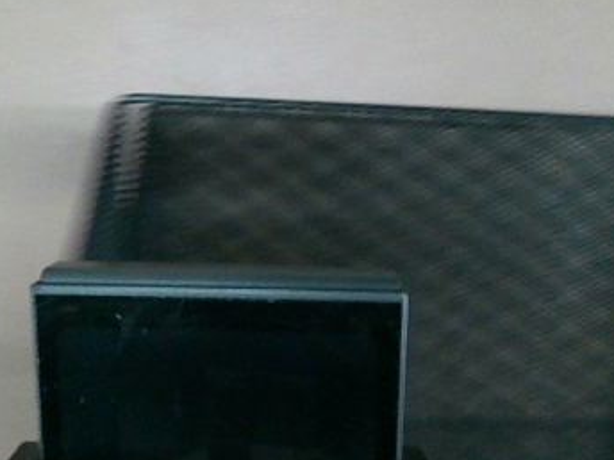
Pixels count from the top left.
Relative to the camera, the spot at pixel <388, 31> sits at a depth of 316 millimeters.
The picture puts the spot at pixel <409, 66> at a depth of 320 millimeters.
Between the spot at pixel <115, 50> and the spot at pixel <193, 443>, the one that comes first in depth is the spot at pixel <193, 443>.
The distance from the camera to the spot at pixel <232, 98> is 310 millimeters.
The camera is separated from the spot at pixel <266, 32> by 310 millimeters.
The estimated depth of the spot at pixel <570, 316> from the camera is 344 millimeters.
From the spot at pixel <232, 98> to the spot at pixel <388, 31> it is 78 millimeters.
